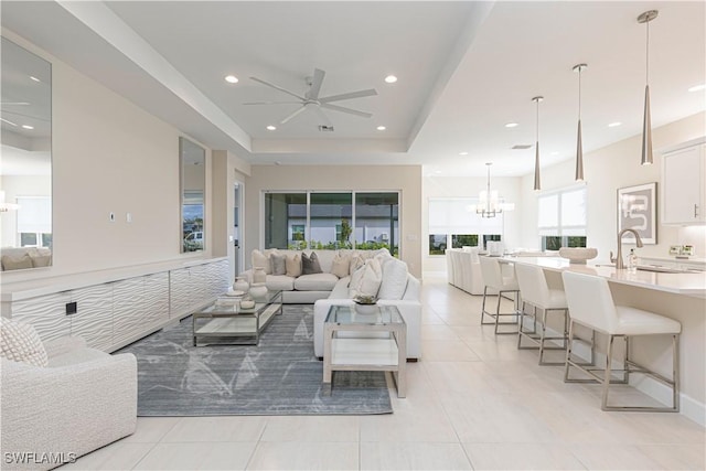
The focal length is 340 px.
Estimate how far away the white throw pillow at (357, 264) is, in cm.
585.7
